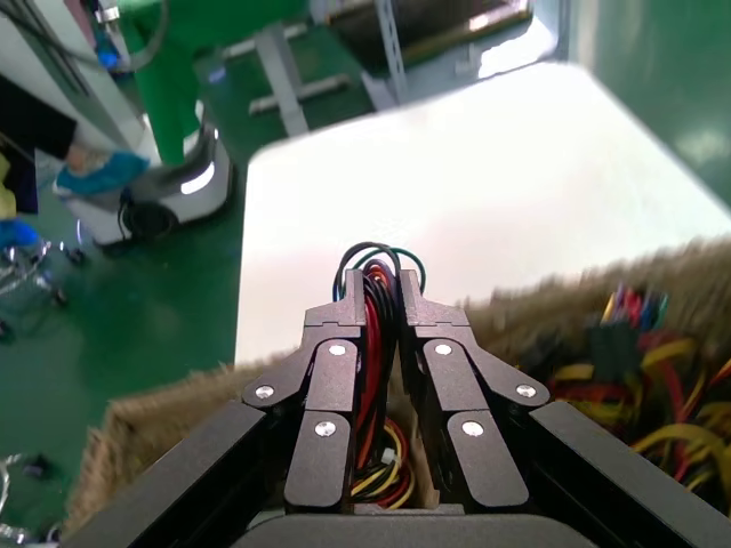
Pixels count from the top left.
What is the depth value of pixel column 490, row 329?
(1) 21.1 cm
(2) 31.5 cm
1
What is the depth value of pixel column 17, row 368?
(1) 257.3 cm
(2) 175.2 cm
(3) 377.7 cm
2
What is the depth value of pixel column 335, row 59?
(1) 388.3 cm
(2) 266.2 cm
2
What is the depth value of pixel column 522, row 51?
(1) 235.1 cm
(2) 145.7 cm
2
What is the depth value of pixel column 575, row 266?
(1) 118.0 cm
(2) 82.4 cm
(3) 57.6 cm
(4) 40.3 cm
3
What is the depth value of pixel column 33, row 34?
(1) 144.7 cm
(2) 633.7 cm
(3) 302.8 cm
1
